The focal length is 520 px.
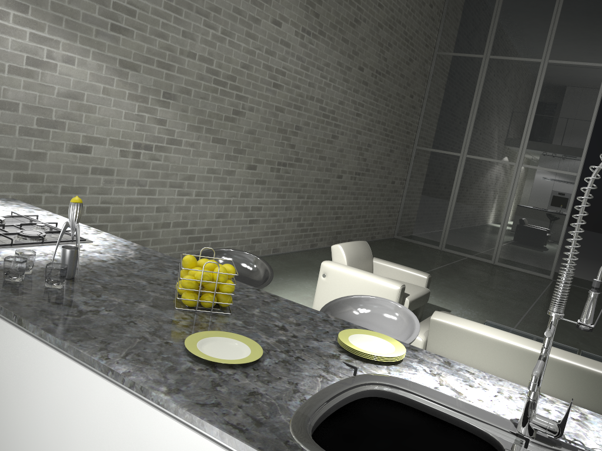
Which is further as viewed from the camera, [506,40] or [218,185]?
[506,40]

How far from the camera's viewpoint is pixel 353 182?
29.8ft

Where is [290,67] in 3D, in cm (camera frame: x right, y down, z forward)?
(-14, -202, 668)

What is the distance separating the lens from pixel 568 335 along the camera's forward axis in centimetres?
610

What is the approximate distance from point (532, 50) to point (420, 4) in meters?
2.33

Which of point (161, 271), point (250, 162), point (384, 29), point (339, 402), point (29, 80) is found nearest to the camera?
point (339, 402)

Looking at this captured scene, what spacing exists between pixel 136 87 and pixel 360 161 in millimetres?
5060

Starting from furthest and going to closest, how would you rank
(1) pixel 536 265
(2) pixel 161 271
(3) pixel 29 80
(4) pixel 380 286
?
(1) pixel 536 265 → (4) pixel 380 286 → (3) pixel 29 80 → (2) pixel 161 271

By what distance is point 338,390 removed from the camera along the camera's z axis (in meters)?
1.34

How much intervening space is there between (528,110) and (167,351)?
10121 mm

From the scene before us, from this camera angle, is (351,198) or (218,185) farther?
(351,198)

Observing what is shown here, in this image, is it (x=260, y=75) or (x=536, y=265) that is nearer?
(x=260, y=75)

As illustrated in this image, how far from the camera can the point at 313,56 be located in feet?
23.2

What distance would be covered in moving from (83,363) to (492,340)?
249cm

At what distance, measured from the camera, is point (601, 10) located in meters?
9.30

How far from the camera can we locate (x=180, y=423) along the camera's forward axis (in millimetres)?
1123

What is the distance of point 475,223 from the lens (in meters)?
10.5

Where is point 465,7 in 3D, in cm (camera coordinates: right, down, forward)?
(332, -439, 1050)

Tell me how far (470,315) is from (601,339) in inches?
62.2

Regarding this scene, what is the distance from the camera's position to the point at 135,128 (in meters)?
4.84

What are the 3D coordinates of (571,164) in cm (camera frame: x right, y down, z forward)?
(499, -112, 963)

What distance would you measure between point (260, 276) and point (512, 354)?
1551 millimetres

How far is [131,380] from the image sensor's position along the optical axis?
120 cm
